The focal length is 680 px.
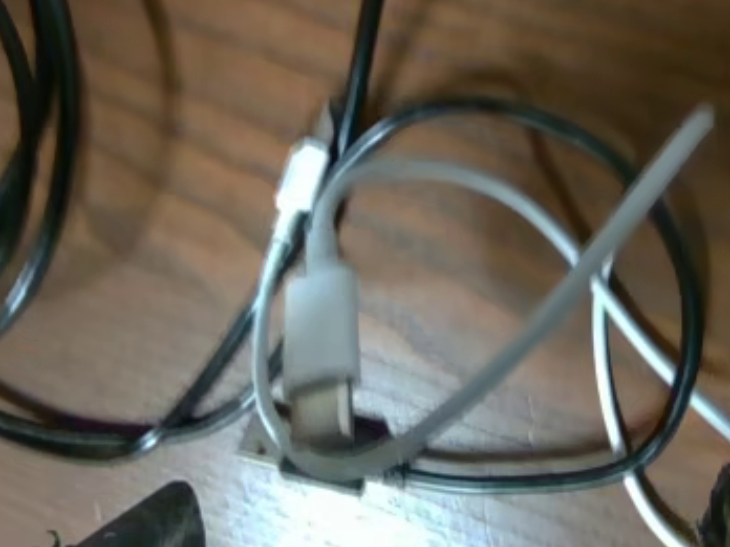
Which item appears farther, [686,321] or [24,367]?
[24,367]

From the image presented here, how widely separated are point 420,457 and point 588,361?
49mm

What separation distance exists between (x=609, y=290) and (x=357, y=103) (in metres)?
0.07

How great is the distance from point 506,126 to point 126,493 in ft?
0.47

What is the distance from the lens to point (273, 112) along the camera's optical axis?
0.17 metres

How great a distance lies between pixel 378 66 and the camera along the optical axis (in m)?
0.17

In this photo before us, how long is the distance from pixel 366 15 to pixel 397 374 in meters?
0.09

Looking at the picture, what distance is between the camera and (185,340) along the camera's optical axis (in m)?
0.19

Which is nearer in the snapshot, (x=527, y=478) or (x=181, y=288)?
(x=527, y=478)

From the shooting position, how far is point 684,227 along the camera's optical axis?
14.8cm

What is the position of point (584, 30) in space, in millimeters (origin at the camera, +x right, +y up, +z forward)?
(49, 55, 151)

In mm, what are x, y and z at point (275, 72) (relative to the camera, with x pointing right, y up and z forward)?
(-21, 49, 172)

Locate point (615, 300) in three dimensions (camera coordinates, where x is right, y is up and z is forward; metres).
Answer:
(0.058, -0.006, 0.151)

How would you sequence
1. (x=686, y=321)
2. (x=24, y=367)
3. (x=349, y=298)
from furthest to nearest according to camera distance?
(x=24, y=367)
(x=349, y=298)
(x=686, y=321)

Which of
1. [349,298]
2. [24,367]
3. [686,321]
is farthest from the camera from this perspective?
[24,367]

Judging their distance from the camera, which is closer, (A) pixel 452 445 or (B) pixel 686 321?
(B) pixel 686 321

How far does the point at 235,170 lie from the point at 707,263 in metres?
0.12

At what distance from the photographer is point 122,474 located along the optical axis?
19.6 centimetres

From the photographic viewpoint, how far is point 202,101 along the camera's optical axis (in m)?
0.18

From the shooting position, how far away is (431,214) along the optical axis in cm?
16.4

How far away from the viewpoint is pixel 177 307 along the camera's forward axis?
18.6 centimetres

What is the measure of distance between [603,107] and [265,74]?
0.08m

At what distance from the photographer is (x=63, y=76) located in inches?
7.30
